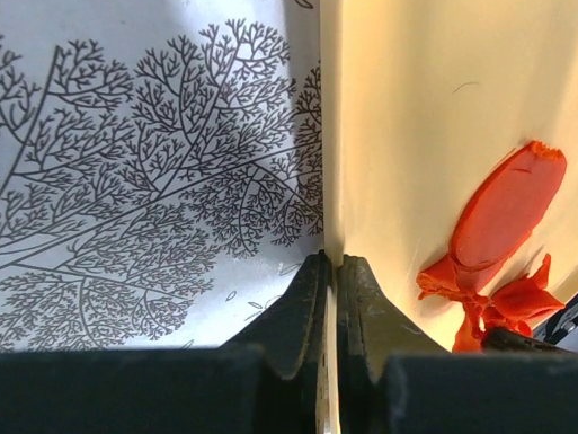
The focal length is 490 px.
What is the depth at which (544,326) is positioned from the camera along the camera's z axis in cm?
39.7

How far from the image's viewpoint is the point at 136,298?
125 millimetres

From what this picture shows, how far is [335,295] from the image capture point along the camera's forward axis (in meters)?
0.121

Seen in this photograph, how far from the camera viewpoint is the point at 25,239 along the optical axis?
0.323 ft

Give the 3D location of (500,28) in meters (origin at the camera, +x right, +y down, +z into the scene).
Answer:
(0.058, -0.052, 0.126)

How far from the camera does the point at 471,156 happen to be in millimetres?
160

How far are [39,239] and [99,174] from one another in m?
0.018

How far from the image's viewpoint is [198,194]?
0.369 ft

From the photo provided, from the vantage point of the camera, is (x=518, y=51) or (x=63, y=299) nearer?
(x=63, y=299)

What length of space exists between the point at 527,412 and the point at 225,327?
0.429ft

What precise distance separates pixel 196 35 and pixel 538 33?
0.105 metres

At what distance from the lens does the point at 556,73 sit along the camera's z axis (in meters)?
0.155

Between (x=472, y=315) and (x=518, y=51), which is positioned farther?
(x=472, y=315)

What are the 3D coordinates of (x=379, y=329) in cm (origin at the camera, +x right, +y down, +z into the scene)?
(1.6, 2.0, 8.5)

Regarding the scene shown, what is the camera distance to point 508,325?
252mm

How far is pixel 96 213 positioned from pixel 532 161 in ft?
0.505

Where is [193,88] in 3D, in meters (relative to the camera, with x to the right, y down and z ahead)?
(-0.018, -0.025, 0.094)

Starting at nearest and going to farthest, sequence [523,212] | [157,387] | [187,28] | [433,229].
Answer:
[157,387] < [187,28] < [433,229] < [523,212]

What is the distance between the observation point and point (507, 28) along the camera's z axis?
0.127 m

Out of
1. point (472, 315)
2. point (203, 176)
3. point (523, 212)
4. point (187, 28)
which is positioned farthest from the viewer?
point (472, 315)

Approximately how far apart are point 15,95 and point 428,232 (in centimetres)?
13.8

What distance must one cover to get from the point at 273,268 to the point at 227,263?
0.018m

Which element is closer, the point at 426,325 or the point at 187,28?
the point at 187,28
